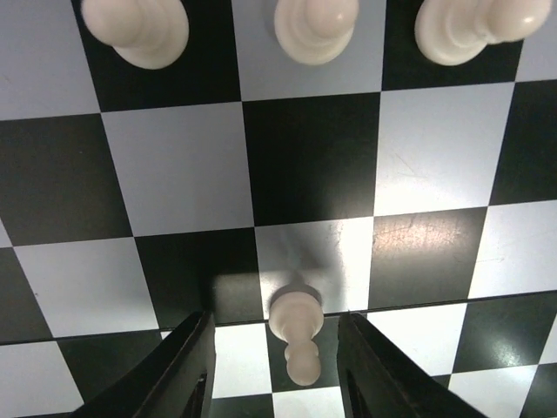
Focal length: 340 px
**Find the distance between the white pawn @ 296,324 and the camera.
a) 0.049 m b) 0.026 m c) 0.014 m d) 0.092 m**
d

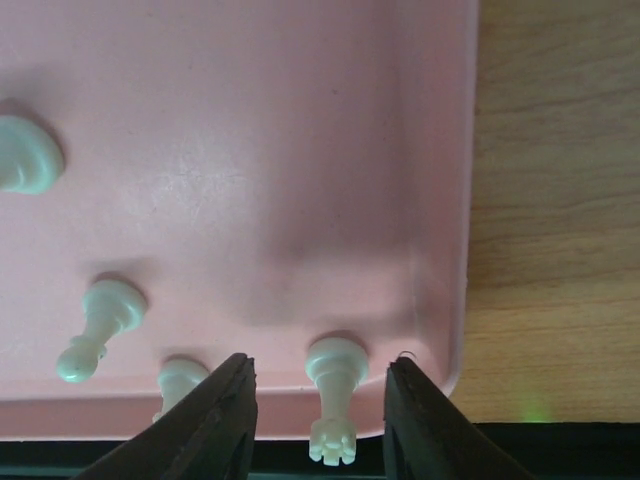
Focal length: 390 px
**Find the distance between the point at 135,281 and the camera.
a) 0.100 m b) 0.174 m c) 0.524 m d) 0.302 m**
a

